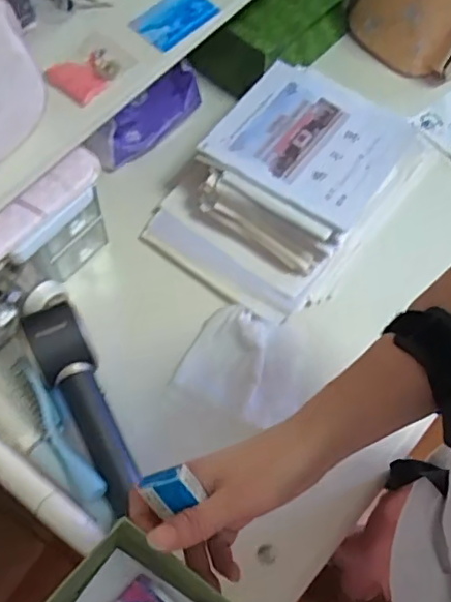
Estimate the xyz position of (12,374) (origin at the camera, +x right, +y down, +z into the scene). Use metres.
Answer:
(-0.211, 0.076, 0.605)

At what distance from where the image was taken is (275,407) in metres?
0.640

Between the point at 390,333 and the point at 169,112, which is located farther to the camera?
the point at 169,112

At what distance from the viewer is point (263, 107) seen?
73.5 cm

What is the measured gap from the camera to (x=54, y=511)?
1.683 ft

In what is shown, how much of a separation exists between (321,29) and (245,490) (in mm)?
707

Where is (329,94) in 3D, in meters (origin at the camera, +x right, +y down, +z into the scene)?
(0.118, -0.226, 0.750)

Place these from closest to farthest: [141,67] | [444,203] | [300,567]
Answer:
[300,567] < [141,67] < [444,203]

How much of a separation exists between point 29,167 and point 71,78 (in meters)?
0.104

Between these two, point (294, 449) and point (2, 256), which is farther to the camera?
point (2, 256)

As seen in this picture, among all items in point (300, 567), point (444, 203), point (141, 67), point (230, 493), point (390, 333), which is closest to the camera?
point (230, 493)

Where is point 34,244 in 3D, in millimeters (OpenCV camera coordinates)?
(-180, -48, 600)

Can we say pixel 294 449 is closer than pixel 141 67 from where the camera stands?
Yes

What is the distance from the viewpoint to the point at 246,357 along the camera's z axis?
64.8cm

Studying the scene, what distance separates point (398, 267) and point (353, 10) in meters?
0.382

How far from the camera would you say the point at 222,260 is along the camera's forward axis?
69.8 cm

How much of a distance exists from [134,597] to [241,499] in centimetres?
9.0

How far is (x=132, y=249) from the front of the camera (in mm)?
726

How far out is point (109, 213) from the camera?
2.408 feet

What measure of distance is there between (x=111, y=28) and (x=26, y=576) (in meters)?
0.964

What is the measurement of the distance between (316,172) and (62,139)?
10.36 inches

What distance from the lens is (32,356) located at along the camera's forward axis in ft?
1.941

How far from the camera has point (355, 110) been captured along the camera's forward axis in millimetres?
739
